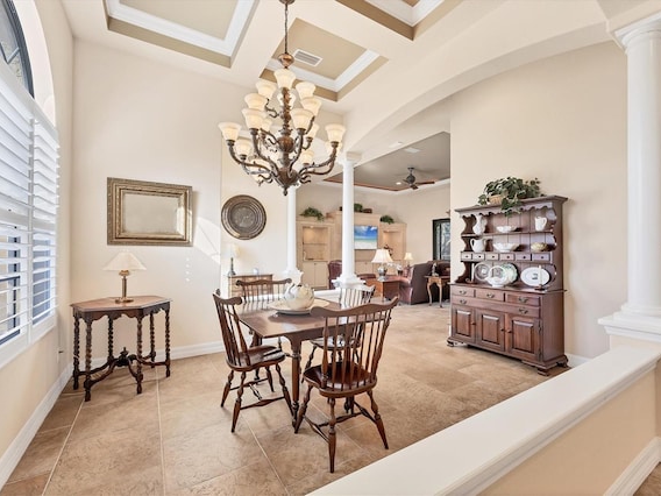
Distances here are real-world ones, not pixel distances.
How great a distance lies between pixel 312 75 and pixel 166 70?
1703mm

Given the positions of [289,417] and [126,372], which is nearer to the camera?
[289,417]

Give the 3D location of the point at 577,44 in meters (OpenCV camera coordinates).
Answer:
(1.93, -1.59, 2.53)

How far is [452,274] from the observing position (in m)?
4.95

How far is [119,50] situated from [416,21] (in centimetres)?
308

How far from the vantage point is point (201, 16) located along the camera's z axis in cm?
320

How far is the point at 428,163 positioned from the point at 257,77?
196 inches

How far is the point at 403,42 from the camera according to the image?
3.20m

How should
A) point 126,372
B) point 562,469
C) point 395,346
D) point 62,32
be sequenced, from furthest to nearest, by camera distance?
point 395,346 → point 126,372 → point 62,32 → point 562,469

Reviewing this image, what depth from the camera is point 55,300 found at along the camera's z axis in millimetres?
2753

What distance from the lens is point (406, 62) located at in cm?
351

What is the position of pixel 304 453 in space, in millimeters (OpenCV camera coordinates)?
(-162, 1288, 2046)

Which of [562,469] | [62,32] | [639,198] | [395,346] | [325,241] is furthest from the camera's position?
[325,241]

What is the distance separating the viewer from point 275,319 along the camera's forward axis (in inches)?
100

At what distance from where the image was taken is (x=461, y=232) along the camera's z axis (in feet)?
15.3

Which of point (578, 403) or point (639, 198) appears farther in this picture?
point (639, 198)

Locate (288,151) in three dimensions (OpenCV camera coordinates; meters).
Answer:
(-0.36, -0.82, 2.80)

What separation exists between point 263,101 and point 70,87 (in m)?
2.12

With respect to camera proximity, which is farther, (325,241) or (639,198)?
(325,241)

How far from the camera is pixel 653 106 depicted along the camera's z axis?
6.81 feet

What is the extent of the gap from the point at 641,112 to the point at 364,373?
2.48 meters

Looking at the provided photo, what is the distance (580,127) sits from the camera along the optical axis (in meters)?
3.51

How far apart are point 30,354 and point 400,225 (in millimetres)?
9971
